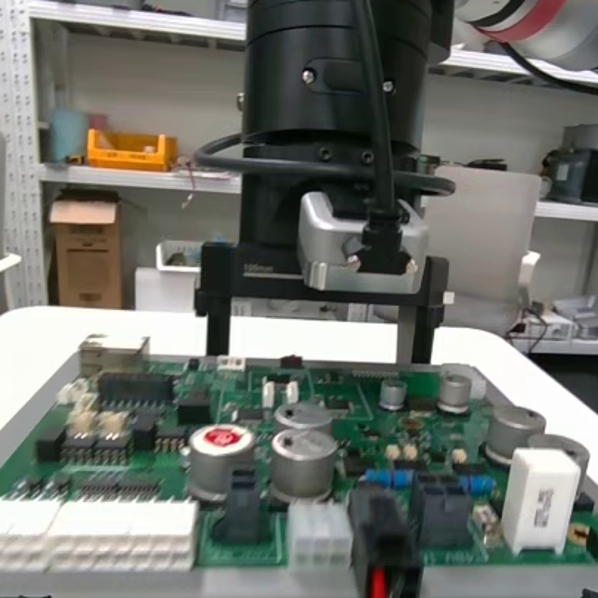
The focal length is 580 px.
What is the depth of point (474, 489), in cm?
17.9
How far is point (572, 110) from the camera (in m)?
3.009
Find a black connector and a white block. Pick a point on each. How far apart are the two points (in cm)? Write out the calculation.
Black connector: pixel (380, 527), depth ≈ 13.8 cm
White block: pixel (539, 502), depth ≈ 14.9 cm
Offset in the image plane ≈ 4.2 cm
Depth offset = 14.9 − 13.8 = 1.1 cm
Straight-line distance = √(offset in the image plane² + depth offset²) = √(4.2² + 1.1²) = 4.3 cm
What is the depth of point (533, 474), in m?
0.147
